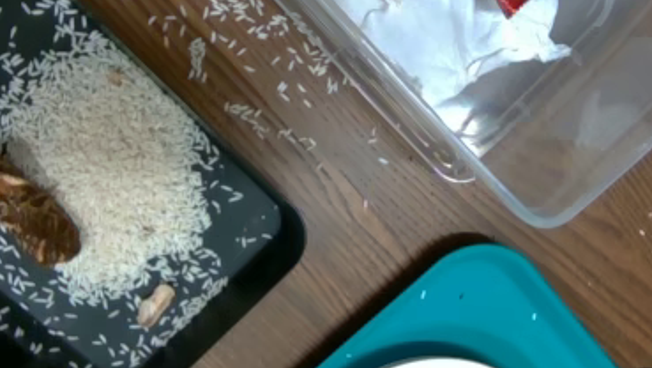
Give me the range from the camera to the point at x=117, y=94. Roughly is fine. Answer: 13 in.
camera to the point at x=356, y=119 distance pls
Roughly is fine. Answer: 14 in.
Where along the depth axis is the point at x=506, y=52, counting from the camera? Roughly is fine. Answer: 13 in.
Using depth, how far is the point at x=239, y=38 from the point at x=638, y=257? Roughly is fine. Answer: 12 in.
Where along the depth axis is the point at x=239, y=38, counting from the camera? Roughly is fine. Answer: 13 in.
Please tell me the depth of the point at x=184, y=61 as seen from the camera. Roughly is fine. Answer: 13 in.
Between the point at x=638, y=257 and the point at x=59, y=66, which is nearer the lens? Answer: The point at x=59, y=66.
